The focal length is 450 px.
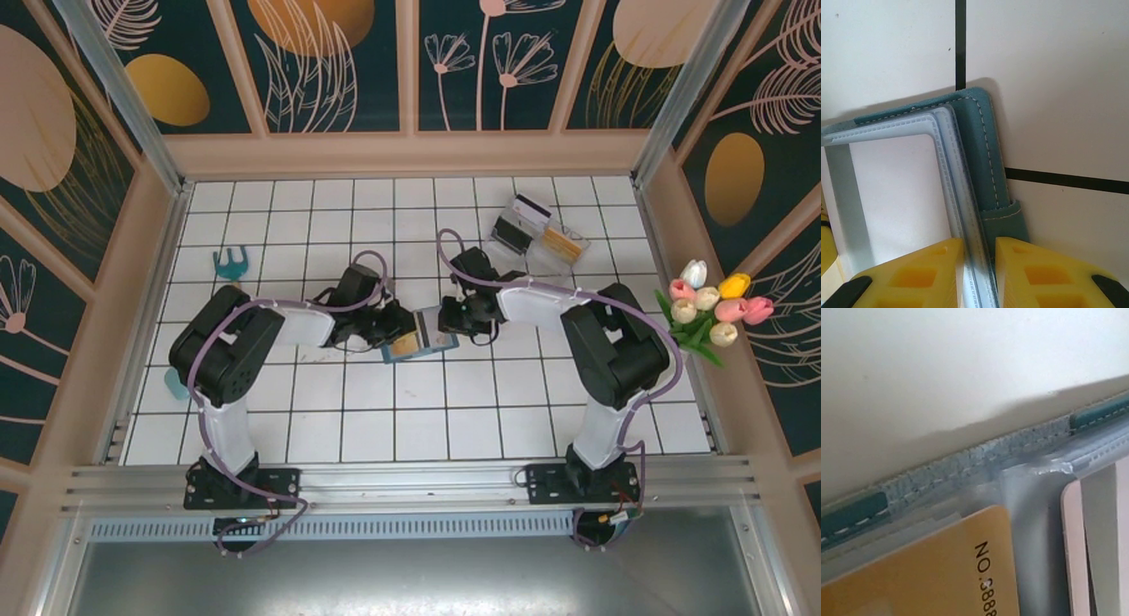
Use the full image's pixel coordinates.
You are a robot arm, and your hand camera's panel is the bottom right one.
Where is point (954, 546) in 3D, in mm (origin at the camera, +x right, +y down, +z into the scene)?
(-3, 14, 73)

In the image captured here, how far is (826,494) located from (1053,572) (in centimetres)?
4.4

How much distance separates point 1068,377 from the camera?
0.318ft

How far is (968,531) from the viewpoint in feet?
0.242

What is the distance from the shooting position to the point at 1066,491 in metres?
0.085

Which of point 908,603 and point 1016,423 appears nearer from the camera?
point 908,603

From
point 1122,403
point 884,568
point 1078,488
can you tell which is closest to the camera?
point 884,568

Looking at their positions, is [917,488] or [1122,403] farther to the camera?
[1122,403]

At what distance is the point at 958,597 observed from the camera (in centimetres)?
7.4

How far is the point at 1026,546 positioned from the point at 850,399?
39 millimetres

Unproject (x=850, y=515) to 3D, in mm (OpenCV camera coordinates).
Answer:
(-18, 8, 69)

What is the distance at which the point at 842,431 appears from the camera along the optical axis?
68 millimetres

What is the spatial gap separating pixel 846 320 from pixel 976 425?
0.027 meters

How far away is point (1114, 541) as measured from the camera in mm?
100

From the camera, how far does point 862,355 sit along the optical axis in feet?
0.226

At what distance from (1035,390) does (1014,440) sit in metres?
0.012

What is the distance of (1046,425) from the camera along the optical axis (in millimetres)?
93

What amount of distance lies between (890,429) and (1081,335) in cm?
4.9

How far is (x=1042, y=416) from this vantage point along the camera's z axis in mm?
94

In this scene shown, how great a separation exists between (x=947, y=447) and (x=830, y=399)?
21mm

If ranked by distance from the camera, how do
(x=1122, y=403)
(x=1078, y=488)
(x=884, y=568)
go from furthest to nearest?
1. (x=1122, y=403)
2. (x=1078, y=488)
3. (x=884, y=568)

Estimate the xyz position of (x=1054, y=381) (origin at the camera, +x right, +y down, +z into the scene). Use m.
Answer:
(0.017, -0.017, 0.094)
